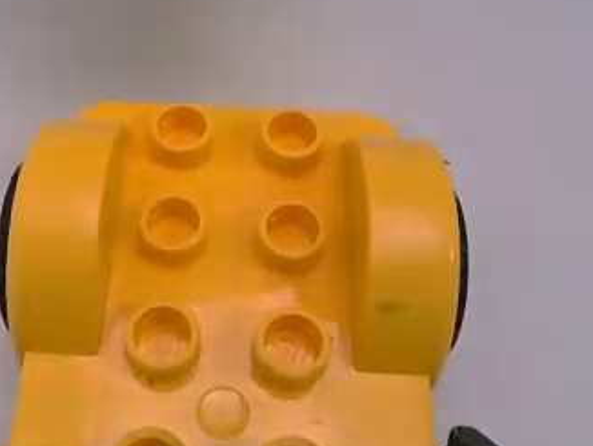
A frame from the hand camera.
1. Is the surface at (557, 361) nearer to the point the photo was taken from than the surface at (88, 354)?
no
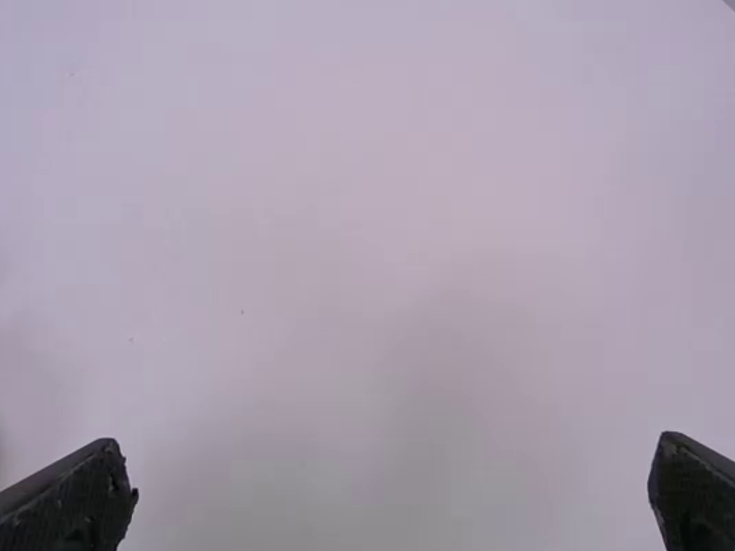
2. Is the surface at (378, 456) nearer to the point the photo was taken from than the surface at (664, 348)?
yes
